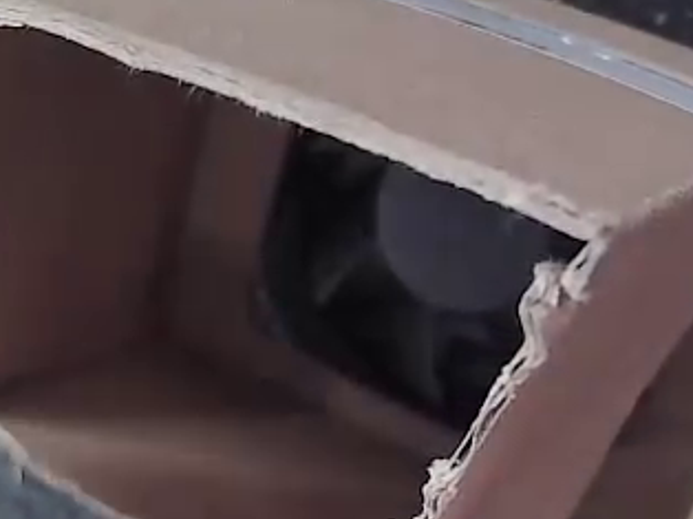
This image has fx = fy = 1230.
does the camera sit more than 240 millimeters from the spot at pixel (226, 305)
Answer yes or no. Yes.
Quick one: depth of the fan @ (398, 263) (mm)? Roughly 285 millimeters.
If you stretched a string from the fan @ (398, 263) straight to the spot at pixel (382, 202), how long would it be (mm)? About 15 millimeters apart.
Please compute the straight-line distance between the spot at pixel (120, 144) and the spot at pixel (226, 305). (in mm) ~60 millimeters
camera to the spot at pixel (120, 144) distance pls
(in mm) About 305 millimeters.
The spot at pixel (239, 330) closer than the spot at pixel (429, 332)? Answer yes or no. No.
depth from camera for the spot at pixel (12, 224)
(in mm) It's about 280 millimeters away.
